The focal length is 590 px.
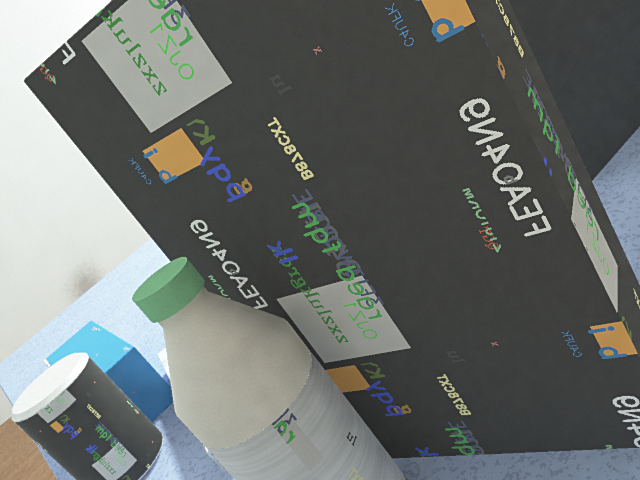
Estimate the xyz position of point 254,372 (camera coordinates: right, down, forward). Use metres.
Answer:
(-0.028, 0.057, 0.256)

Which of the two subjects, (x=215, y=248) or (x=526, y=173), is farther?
(x=215, y=248)

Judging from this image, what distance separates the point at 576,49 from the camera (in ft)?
1.537

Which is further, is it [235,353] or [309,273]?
[309,273]

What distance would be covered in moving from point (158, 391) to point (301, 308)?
32.9cm

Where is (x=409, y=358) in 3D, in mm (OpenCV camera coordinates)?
(45, 60, 298)

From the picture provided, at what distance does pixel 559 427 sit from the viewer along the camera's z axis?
0.287 metres

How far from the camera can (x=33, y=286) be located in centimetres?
319.7

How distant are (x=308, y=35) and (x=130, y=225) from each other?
10.918 ft

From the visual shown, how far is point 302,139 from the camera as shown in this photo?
9.60 inches

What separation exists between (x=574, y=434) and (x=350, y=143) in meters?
0.180

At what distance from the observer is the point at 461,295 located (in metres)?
0.261

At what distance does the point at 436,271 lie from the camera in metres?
0.258

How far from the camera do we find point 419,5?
19.5 cm

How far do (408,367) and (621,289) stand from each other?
0.107 metres

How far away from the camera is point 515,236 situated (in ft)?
0.764

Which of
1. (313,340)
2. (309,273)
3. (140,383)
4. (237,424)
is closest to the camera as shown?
(237,424)
